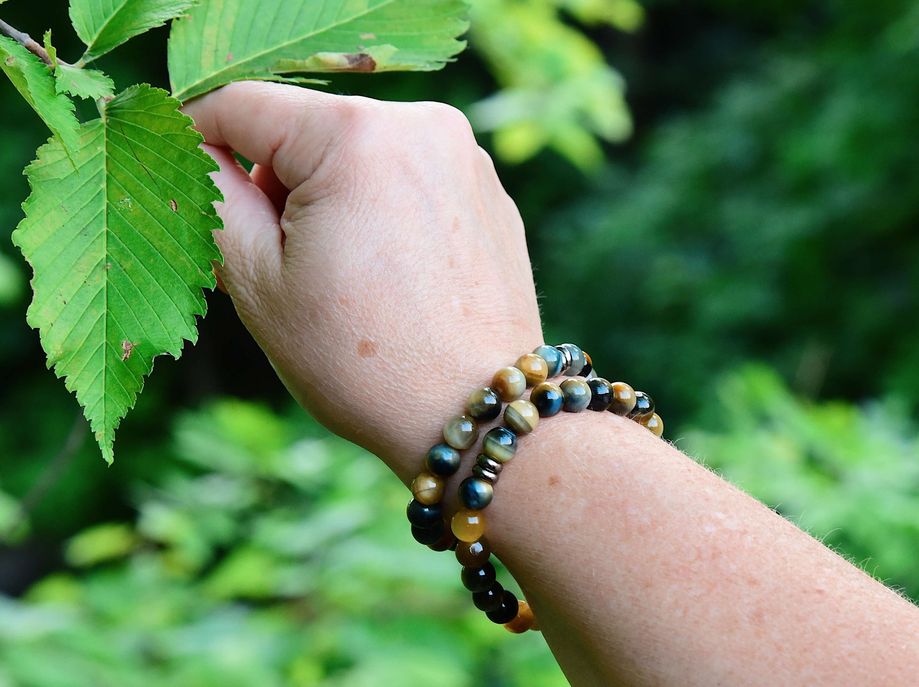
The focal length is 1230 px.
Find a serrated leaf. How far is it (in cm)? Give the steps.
Position in the image: (120, 250)
Opposite edges: (106, 460), (145, 85)
Size in pixels = √((145 - 106)² + (460 - 85)²) = 377 px
Real size ≈ 8.3 cm
Distance from the camera = focal length × real size / size in pixels = 1230 × 8.3 / 377 = 27.1 cm
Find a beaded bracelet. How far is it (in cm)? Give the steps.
Position in the image: (500, 454)
Opposite edges: (456, 556), (577, 347)
Size in pixels = √((577 - 456)² + (556 - 347)²) = 241 px
Real size ≈ 6.0 cm
Distance from the camera = focal length × real size / size in pixels = 1230 × 6.0 / 241 = 30.6 cm
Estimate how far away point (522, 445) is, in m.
0.303
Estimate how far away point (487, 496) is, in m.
0.295
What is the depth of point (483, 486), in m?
0.295
